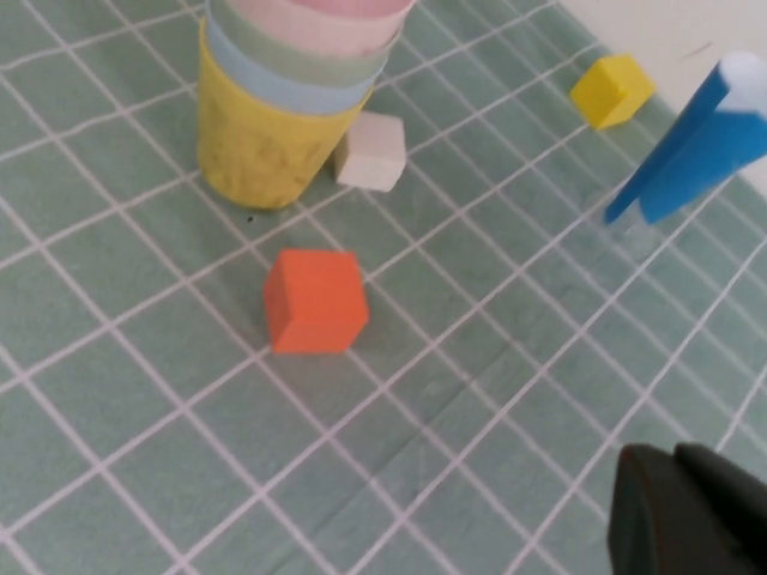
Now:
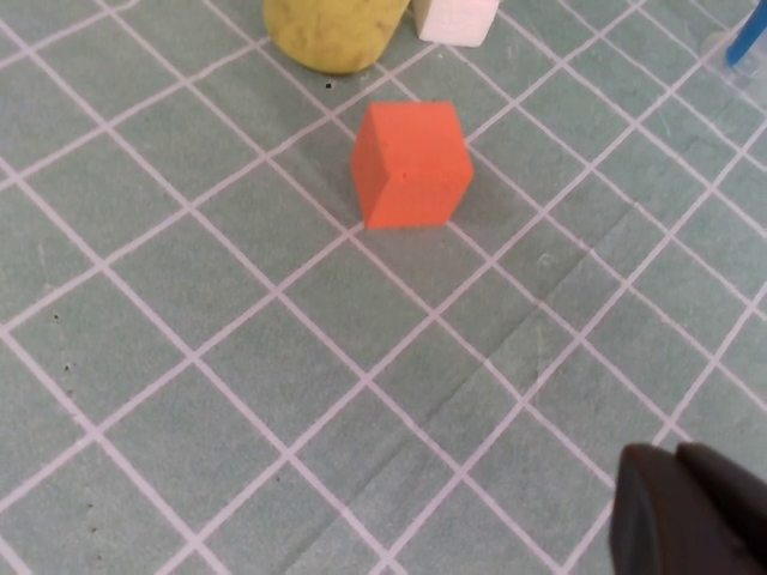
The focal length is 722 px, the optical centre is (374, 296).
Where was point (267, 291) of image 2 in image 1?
[175, 407]
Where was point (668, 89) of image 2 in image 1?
[551, 240]
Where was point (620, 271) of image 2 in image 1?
[496, 401]
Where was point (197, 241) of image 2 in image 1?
[114, 357]
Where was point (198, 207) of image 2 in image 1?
[118, 326]
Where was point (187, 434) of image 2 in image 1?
[85, 542]
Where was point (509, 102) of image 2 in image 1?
[411, 244]
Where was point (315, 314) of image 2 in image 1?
[218, 430]
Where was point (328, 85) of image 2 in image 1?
[250, 218]
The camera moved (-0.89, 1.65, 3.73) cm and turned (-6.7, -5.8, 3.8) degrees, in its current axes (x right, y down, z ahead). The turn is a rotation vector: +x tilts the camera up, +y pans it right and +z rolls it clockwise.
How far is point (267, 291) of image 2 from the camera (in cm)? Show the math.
Same point in image 1: (175, 407)
Lens distortion: small
Without the rotation = (175, 407) rotated by (6.7, 5.8, -3.8) degrees = (258, 330)
Shift in y = 330 - 291 = 39 px
Pixels from centre = 330 - 296 = 34 px
Depth = (focal length × move down - pixels from centre × move ahead) / shift = (722 × 1.65 - 34 × 3.73) / 39 = (1191.3 - 126.82) / 39 = 1064.48 / 39 = 27.3 cm
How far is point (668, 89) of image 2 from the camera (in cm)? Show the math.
Same point in image 1: (551, 240)
Lens distortion: small
Without the rotation = (551, 240) rotated by (6.7, 5.8, -3.8) degrees = (627, 136)
Shift in y = 136 - 89 = 47 px
Pixels from centre = 136 - 296 = -160 px
Depth = (focal length × move down - pixels from centre × move ahead) / shift = (722 × 1.65 - (-160) × 3.73) / 47 = (1191.3 - (-596.8)) / 47 = 1788.1 / 47 = 38.0 cm
